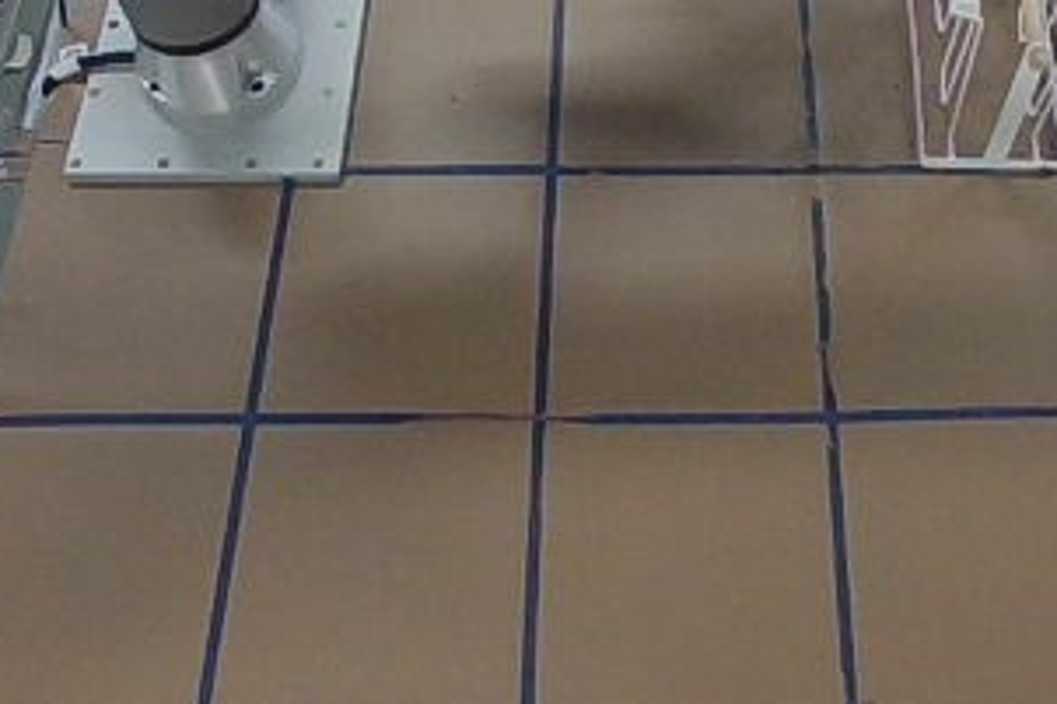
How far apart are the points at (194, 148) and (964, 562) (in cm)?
76.2
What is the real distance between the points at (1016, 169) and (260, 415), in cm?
69.0
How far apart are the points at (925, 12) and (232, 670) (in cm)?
84.2
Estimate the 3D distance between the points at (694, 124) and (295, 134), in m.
0.37
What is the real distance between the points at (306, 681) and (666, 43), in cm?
64.7
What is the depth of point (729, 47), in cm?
124.2
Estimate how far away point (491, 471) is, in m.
1.04
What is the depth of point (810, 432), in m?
1.05
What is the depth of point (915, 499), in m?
1.02
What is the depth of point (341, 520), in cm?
102.1
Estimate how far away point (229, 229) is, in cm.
114.9
